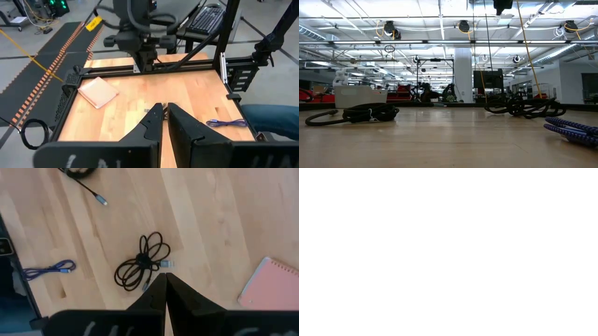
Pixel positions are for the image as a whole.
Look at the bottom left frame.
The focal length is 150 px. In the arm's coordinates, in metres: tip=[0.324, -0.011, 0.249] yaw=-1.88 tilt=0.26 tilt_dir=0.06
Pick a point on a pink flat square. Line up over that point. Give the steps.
Pink flat square: pixel (268, 284)
Where the gripper would land: (164, 248)
Offset right in the image ≈ 0.239 m
Offset up in the image ≈ -0.081 m
Image right, in the arm's axes = (cos(yaw), sin(yaw)) = (cos(-1.88), sin(-1.88)) = (-0.304, -0.953)
Image up, in the arm's axes = (-sin(yaw), cos(yaw)) = (0.953, -0.304)
Move = offset right × image right + offset up × image up = 0.239 × (-0.304, -0.953) + (-0.081) × (0.953, -0.304) = (-0.150, -0.203) m
Target = tip + move = (0.324, -0.011) + (-0.150, -0.203) = (0.174, -0.214) m
Distance to move = √((-0.150)² + (-0.203)²) = 0.252 m
Lined up already (within 0.02 m)? 0.252 ≥ 0.02, so no
